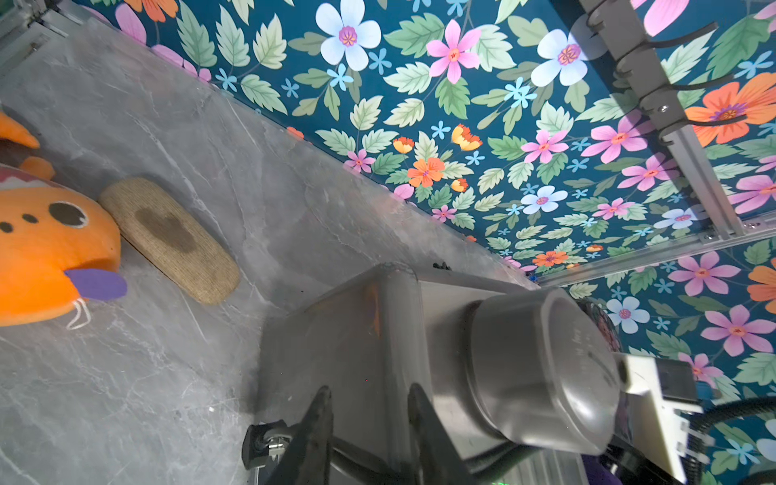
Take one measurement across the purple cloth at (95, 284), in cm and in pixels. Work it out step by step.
Actual span ≈ 2.5 cm
Edges: (95, 269), (95, 299)
Span in the image = 299 - 269 = 30 px
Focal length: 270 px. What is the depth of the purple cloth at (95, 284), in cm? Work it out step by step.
Distance = focal length · actual span / span in the image = 270 · 2.5 / 30 = 22.5 cm
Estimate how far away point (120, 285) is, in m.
0.234
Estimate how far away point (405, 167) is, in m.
0.550
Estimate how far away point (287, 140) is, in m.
0.476
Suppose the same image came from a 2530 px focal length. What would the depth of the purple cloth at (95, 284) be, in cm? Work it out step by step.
Distance = focal length · actual span / span in the image = 2530 · 2.5 / 30 = 210.8 cm
